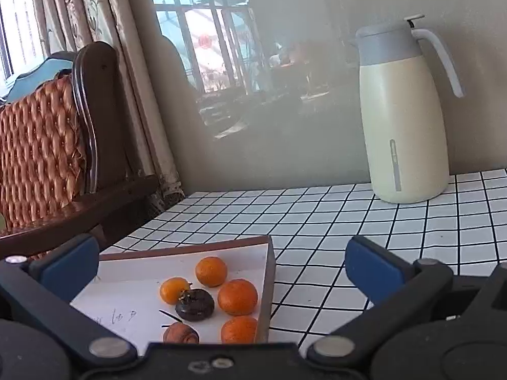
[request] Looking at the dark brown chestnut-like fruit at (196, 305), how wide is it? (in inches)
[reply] 1.6 inches
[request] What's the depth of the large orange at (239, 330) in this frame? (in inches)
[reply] 12.2 inches
